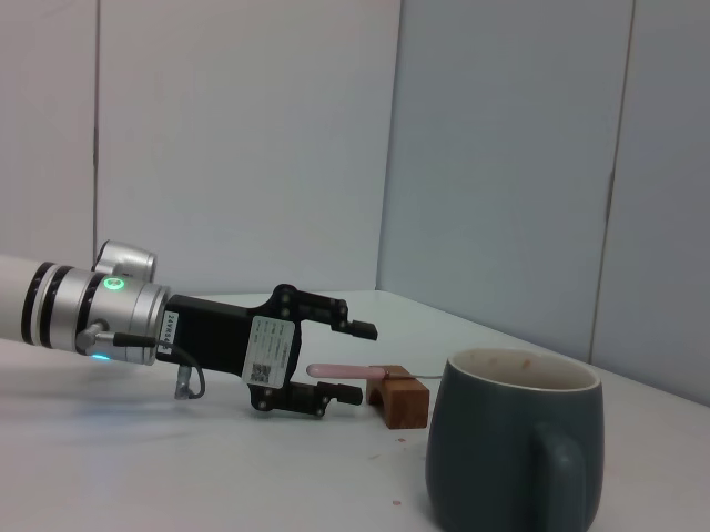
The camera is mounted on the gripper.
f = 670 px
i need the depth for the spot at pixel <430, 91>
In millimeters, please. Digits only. 912
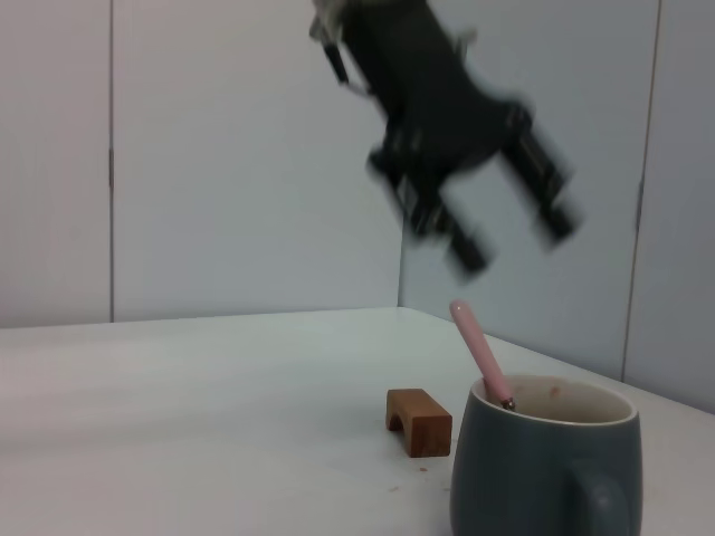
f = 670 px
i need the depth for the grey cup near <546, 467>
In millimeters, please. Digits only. 290
